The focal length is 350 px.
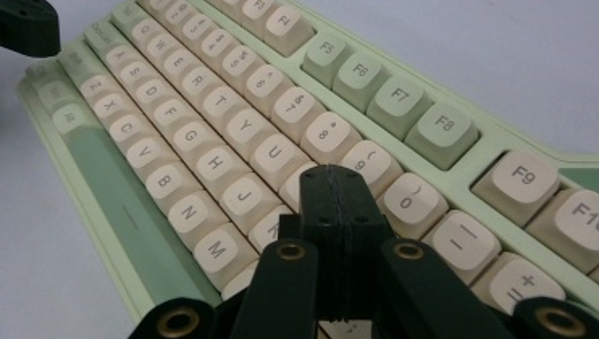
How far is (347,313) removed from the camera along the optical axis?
75mm

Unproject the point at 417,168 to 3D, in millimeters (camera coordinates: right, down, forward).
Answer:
(40, 0, 121)

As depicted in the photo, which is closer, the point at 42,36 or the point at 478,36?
the point at 42,36

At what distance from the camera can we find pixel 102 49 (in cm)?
18.7

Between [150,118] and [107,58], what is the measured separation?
0.053 meters

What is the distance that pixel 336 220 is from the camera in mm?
76

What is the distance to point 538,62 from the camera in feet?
0.553

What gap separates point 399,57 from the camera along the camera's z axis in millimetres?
186

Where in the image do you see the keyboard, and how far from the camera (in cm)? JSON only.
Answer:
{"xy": [197, 139], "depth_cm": 14.3}

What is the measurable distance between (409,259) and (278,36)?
0.122 metres

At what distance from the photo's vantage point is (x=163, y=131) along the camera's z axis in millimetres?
153

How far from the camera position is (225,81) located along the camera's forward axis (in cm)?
16.1

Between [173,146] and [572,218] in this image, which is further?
[173,146]

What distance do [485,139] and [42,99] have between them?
8.18 inches

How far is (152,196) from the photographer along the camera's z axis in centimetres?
13.5

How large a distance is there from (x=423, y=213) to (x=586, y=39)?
142 mm

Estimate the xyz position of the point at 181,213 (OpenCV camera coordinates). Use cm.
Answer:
(-4.3, 1.6, 12.8)

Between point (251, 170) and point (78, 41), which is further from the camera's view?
point (78, 41)
